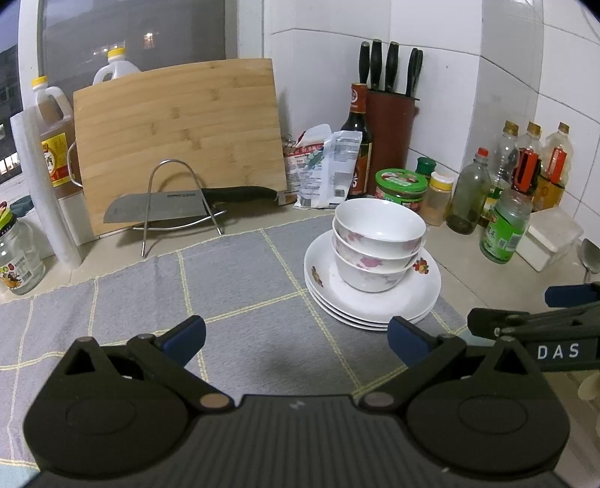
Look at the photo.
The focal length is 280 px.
From the camera's point of view, is the cleaver at (158, 206) more than 86cm away? Answer yes or no.
no
The spot at pixel (194, 215) and the grey checked cloth at (232, 293): which one is nearer to the camera?
the grey checked cloth at (232, 293)
Tell me how far into the scene the bamboo cutting board at (179, 139) sits, measured from the camera.
38.9cm
Depth of the spot at pixel (329, 316) from the viewer?
33.4cm
